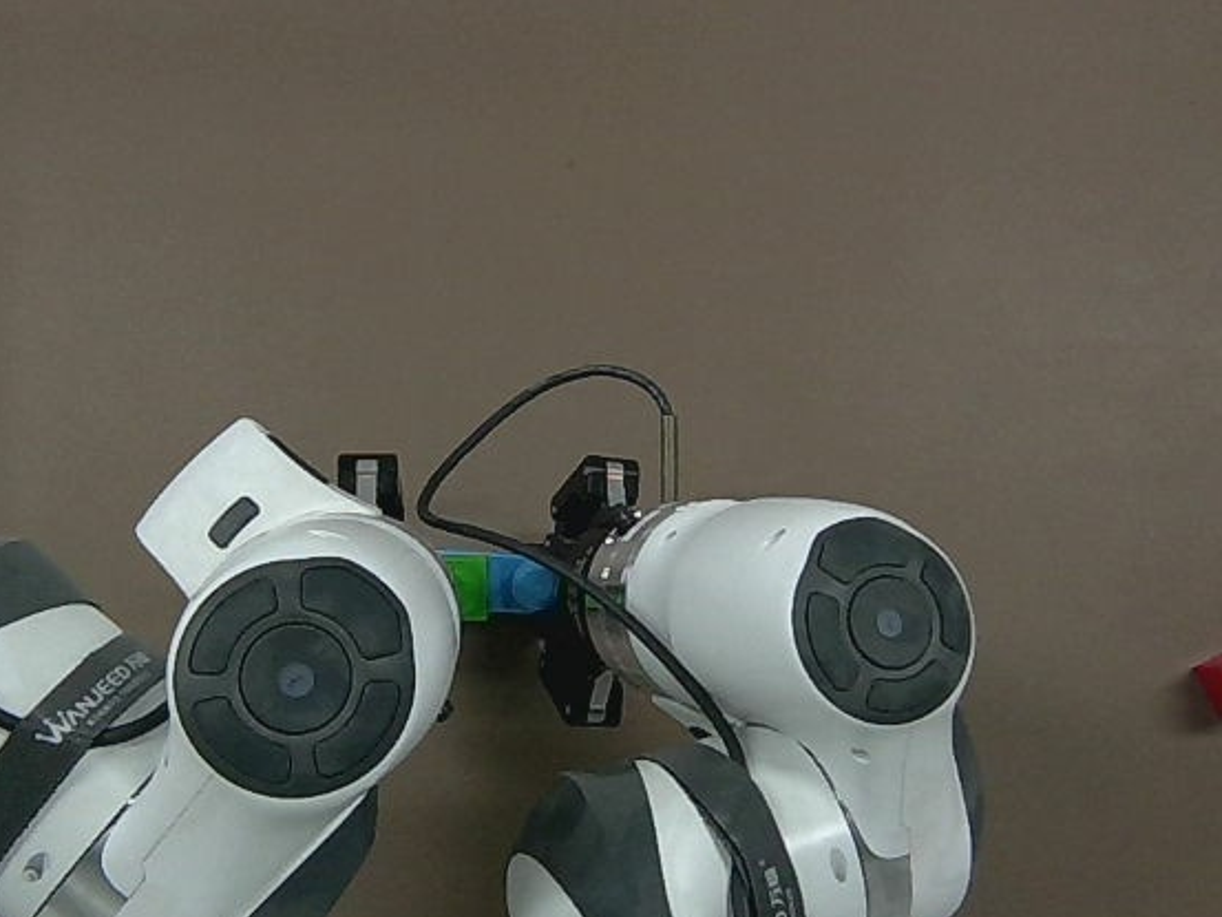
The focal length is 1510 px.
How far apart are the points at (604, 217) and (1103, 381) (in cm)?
30.2
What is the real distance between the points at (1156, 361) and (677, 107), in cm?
31.3
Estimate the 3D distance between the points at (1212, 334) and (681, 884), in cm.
53.9
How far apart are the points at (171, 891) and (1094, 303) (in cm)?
64.1
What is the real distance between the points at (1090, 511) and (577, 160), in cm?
35.5
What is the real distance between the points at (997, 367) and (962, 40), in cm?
19.5
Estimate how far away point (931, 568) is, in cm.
52.2
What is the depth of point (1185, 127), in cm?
88.2
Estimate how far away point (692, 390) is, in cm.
86.4
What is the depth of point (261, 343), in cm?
87.2
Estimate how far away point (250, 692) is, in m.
0.431
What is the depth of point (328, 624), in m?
0.436
